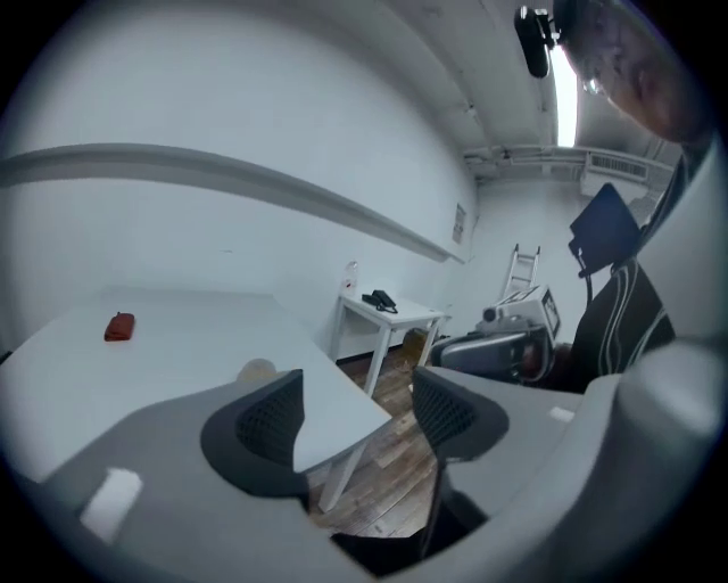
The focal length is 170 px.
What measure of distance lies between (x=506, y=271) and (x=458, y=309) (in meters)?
1.025

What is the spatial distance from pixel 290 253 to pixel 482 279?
288.5 centimetres

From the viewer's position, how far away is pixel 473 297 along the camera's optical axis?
8.687ft

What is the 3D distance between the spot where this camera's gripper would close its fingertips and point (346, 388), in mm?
360

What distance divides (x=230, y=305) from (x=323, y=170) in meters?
0.931

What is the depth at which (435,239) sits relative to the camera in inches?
73.56

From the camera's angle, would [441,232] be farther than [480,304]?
No

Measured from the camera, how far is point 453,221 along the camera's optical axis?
6.822 ft

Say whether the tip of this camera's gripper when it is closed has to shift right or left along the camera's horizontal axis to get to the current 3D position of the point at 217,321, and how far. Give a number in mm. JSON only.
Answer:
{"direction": "left", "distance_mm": 583}

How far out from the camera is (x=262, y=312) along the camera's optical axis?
2.436ft

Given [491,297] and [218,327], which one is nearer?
[218,327]

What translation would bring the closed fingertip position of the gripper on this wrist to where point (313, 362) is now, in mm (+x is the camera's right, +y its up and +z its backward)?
(-163, -164, -375)

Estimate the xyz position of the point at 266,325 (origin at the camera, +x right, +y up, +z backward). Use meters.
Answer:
(-0.400, -0.140, -0.640)

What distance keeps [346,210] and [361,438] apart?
131.1cm

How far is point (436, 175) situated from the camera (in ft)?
5.331

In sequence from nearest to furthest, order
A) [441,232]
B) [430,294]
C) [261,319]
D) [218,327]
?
[218,327] → [261,319] → [441,232] → [430,294]

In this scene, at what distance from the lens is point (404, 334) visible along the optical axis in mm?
2143

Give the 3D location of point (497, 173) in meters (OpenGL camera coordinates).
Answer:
(2.156, 1.905, -2.041)

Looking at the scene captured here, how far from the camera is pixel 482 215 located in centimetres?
252.1

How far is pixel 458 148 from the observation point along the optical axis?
182.3 centimetres

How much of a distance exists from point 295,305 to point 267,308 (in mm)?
367

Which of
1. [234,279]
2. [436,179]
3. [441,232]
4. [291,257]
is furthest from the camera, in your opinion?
[441,232]

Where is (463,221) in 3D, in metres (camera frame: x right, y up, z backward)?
(1.504, 1.058, -2.298)

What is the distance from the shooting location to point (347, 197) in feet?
3.494

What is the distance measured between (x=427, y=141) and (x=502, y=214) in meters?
1.884

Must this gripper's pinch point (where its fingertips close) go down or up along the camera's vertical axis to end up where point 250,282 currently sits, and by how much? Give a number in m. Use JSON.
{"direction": "up", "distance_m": 0.103}

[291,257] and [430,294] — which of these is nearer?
[291,257]
